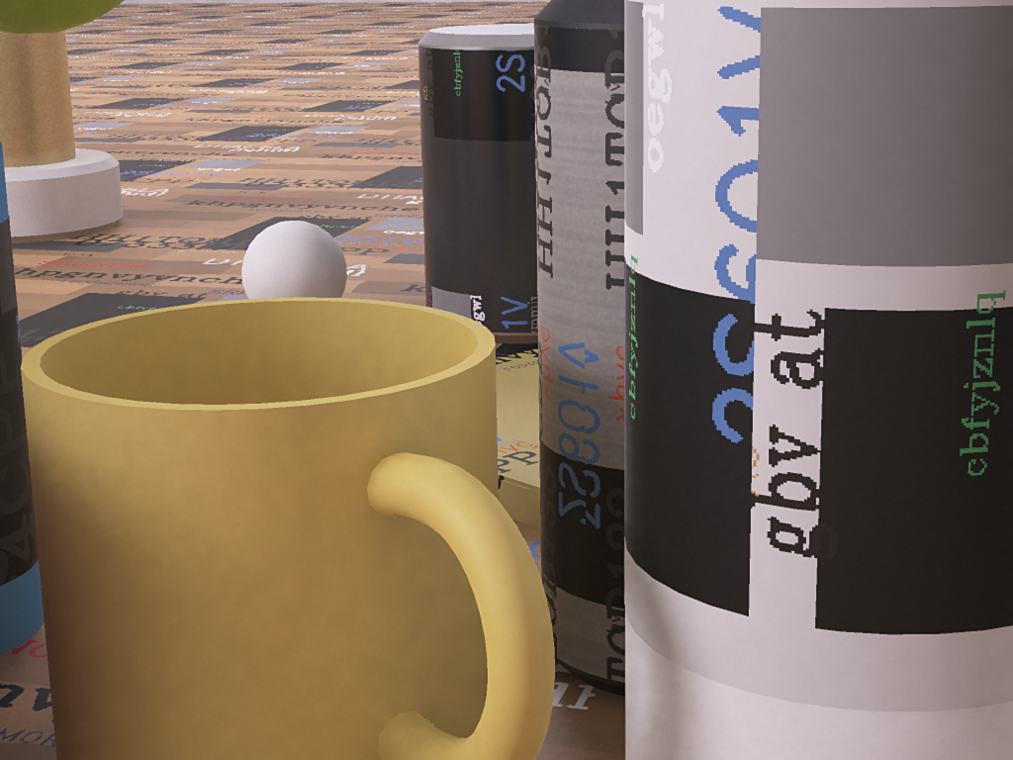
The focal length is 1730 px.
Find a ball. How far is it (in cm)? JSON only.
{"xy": [294, 263], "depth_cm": 63.9}
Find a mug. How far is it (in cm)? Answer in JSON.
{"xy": [282, 537], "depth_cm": 26.5}
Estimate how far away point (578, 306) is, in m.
0.32
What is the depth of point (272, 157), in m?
1.14
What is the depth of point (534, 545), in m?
0.42
